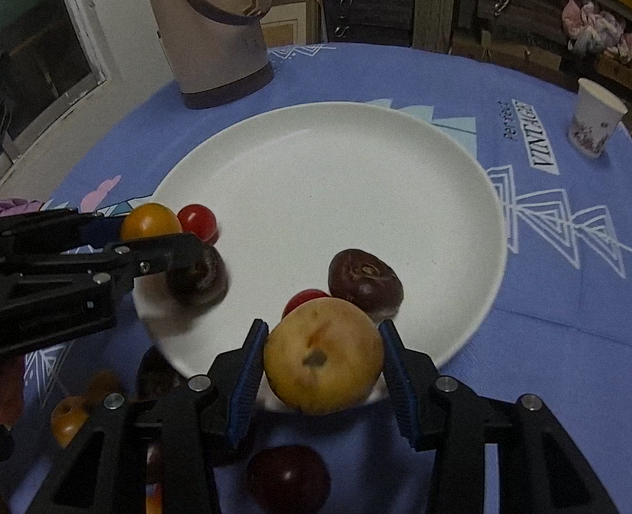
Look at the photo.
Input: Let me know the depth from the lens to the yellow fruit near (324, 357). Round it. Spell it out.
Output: ten centimetres
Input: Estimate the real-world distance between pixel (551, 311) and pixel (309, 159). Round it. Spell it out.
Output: twenty-three centimetres
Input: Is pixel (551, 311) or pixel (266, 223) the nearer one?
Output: pixel (551, 311)
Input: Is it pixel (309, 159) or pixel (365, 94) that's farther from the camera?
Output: pixel (365, 94)
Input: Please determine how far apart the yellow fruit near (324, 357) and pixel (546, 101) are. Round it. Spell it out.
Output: forty-nine centimetres
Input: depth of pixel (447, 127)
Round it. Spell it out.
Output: twenty-eight centimetres
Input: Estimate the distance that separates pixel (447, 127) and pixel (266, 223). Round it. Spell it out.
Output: twenty-two centimetres
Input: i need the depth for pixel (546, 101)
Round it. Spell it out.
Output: thirty-one centimetres
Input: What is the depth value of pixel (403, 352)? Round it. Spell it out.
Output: ten centimetres
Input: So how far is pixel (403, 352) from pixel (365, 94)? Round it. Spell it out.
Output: thirty-four centimetres
